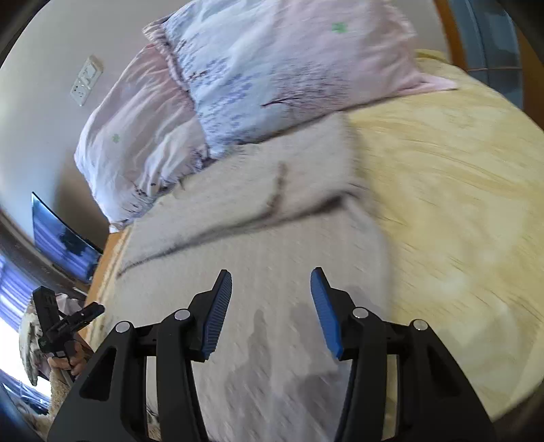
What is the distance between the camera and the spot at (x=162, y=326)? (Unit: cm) 6.5
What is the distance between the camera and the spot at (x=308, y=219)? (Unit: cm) 19.3
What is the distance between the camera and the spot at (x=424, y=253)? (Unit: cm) 12.1
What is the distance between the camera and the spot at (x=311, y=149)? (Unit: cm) 24.9
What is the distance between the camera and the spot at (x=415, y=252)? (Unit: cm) 12.6
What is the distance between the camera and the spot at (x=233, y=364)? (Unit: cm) 14.0
